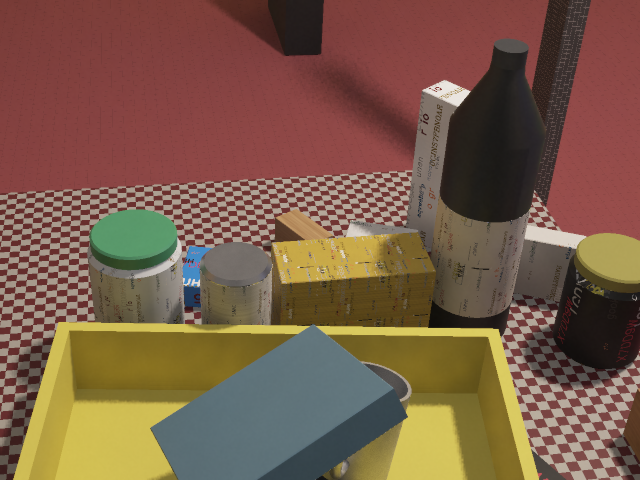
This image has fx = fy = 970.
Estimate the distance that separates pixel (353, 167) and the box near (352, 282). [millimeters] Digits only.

1582

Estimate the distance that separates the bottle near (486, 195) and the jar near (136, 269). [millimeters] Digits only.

322

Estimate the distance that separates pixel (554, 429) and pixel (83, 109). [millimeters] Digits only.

2031

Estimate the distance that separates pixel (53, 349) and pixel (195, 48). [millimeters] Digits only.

2276

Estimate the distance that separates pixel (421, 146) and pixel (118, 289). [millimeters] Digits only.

383

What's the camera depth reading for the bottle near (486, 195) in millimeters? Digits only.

882

